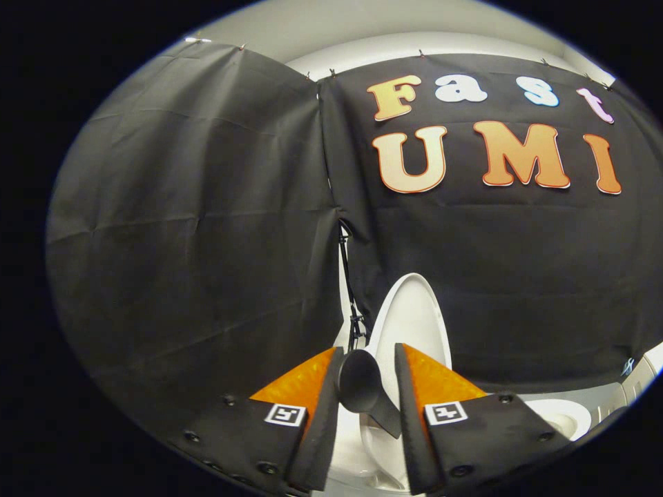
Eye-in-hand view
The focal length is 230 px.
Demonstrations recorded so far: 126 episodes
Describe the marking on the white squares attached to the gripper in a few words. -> Black-and-white square tag pattern
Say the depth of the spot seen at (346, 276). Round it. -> 117 cm
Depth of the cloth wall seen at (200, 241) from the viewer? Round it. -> 56 cm
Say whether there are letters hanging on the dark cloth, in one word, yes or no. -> Yes
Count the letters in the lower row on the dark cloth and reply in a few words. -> Three letters
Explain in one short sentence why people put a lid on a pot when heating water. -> A lid traps heat and steam so the water boils faster.
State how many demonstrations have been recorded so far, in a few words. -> 126 episodes
